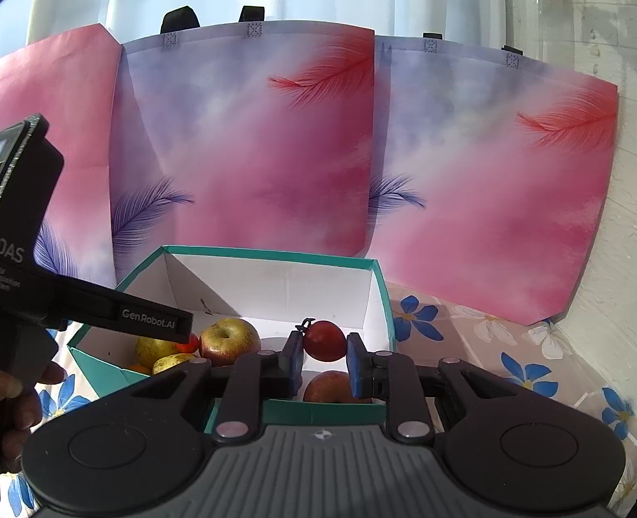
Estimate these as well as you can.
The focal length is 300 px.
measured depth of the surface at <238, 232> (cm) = 45.5
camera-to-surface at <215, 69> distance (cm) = 33.9
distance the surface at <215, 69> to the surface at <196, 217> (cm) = 21.7
